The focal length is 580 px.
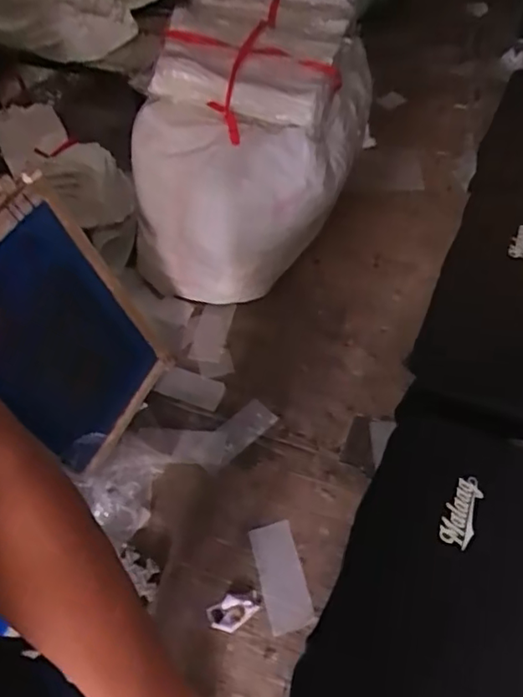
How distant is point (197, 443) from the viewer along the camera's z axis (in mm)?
1599

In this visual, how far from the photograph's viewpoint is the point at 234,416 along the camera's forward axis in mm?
1645

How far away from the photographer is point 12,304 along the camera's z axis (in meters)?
1.364

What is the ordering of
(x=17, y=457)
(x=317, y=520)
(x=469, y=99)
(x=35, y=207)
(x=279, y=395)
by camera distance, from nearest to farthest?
(x=17, y=457) < (x=35, y=207) < (x=317, y=520) < (x=279, y=395) < (x=469, y=99)

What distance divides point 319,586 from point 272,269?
2.890 ft

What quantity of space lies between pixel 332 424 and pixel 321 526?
0.937 ft

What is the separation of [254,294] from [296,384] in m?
0.328

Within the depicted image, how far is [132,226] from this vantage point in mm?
1930

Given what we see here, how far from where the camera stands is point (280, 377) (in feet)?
5.548

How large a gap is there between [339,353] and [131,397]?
0.612 meters

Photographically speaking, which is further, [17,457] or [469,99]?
[469,99]

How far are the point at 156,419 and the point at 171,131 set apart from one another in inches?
30.49

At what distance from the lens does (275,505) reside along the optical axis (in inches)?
59.02

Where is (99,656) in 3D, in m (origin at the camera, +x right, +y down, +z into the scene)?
(-0.108, 0.206, 0.397)

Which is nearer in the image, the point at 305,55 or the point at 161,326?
the point at 305,55

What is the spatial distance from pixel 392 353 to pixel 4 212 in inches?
43.56

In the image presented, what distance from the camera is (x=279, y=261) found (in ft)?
5.689

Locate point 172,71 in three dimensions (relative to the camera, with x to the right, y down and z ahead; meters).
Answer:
(-0.216, -0.673, 1.403)

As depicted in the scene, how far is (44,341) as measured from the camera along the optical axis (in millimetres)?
1445

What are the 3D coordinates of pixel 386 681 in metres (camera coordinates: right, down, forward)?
(0.128, 0.341, 0.607)

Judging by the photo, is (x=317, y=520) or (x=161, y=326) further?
(x=161, y=326)

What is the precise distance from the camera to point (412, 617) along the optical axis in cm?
63.3

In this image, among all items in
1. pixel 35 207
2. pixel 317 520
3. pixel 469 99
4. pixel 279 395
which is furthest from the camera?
pixel 469 99
